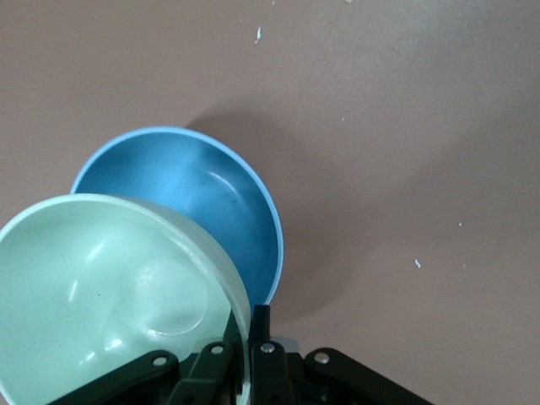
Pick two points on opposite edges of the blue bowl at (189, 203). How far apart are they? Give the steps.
Real size ~ 13.2 cm
Edges: (108, 142), (283, 257)
Size in pixels = sqrt((283 - 108)**2 + (257 - 142)**2) = 209 px
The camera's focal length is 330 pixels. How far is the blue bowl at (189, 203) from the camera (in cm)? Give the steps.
Depth = focal length * real size / size in pixels = 330 * 13.2 / 209 = 20.8 cm
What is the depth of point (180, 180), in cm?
22.7
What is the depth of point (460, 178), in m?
0.21
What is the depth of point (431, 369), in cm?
23.2
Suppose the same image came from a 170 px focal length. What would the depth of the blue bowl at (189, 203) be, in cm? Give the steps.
Depth = focal length * real size / size in pixels = 170 * 13.2 / 209 = 10.7 cm
